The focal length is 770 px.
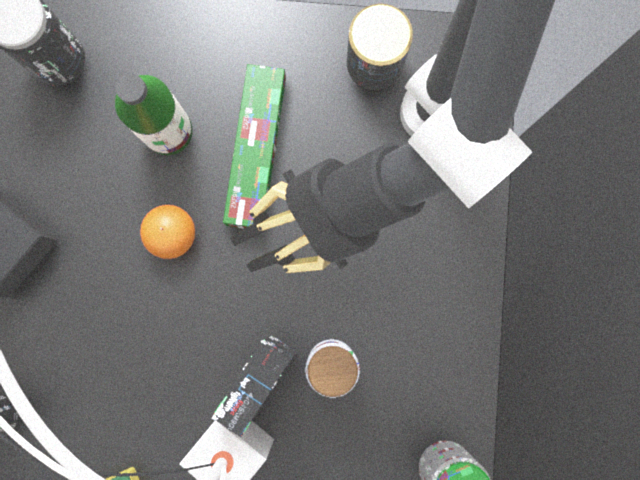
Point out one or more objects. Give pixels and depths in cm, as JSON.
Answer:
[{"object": "bottle", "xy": [152, 113], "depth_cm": 84.1}]

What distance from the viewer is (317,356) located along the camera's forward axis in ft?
2.782

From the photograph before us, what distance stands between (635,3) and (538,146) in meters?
0.682

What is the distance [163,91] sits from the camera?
33.49 inches

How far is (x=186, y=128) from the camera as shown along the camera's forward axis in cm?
95.5

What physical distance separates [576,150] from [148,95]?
75.7cm

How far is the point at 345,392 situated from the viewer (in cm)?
84.5

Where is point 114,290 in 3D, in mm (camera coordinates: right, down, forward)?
(-260, 64, 979)

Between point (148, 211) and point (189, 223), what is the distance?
77 mm

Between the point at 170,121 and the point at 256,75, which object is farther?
the point at 256,75

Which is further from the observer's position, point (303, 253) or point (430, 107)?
point (303, 253)

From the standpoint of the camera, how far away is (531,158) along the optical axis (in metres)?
1.567

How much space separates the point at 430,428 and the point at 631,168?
0.439m

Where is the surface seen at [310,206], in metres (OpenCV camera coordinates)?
(-0.008, -0.028, 0.653)

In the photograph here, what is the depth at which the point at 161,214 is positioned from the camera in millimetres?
930

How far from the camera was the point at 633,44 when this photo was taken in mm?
1062

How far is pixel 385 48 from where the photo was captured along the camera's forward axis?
0.892 meters

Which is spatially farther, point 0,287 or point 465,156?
point 0,287
